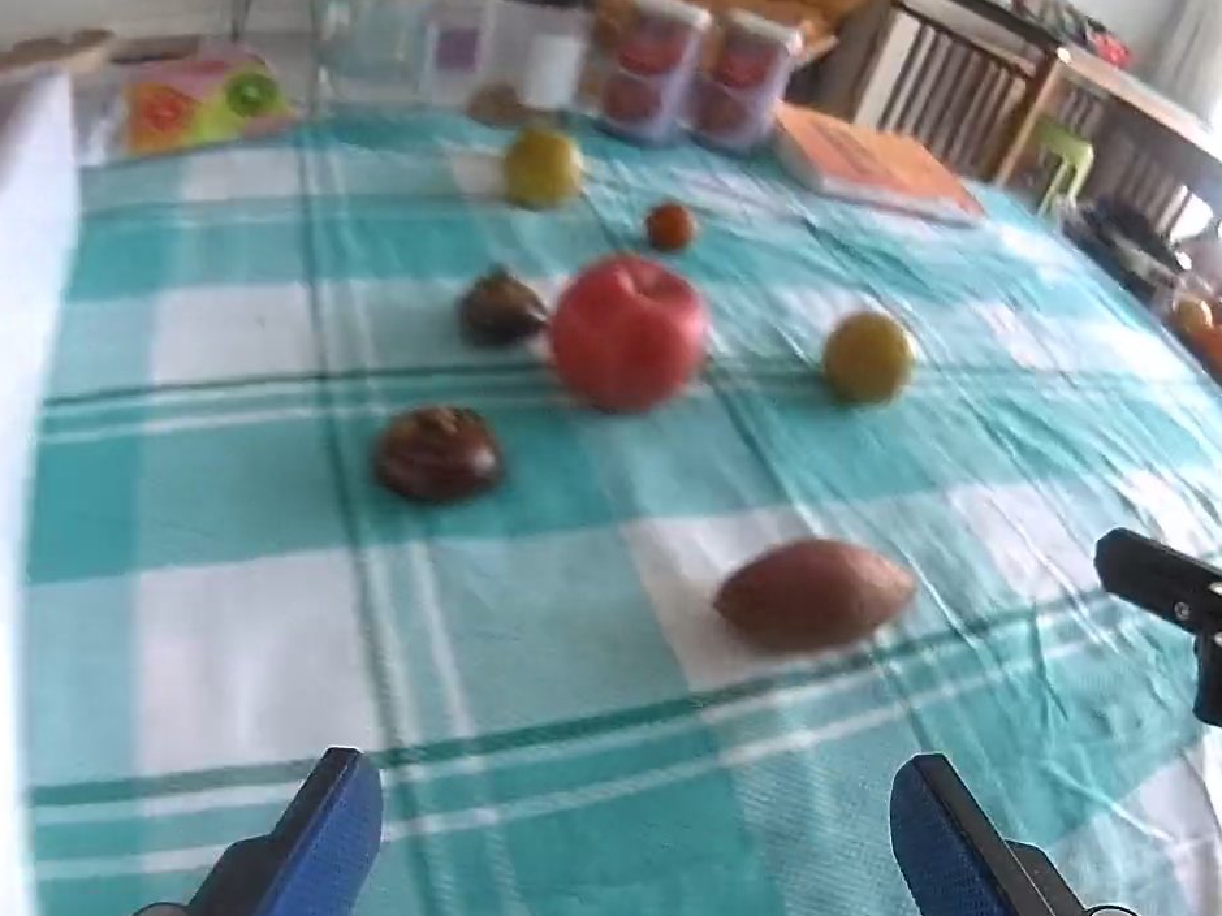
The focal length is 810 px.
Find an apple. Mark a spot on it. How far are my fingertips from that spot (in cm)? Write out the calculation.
Where the fingertips would meet: at (628, 757), depth ≈ 13.1 cm
Apple: at (626, 329), depth ≈ 31.3 cm
Ahead = object depth - fingertip depth = 31.3 - 13.1 = 18.2 cm
Right of the fingertips ≈ -0.1 cm
Down from the fingertips ≈ -12.2 cm
Distance = √(ahead² + right² + down²) = √(18.2² + (-0.1)² + (-12.2)²) = 21.9 cm
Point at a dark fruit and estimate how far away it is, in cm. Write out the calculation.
Pixel: (435, 456)
Opposite edges: (372, 456), (501, 456)
Size in pixels = 501 - 372 = 129 px
True size ≈ 4.7 cm
Depth = focal length · true size / size in pixels = 810 · 4.7 / 129 = 29.5 cm
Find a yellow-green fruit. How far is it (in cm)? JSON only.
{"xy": [866, 354], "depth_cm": 38.4}
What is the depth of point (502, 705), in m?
0.244
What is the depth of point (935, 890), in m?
0.098
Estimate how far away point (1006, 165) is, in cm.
188.9
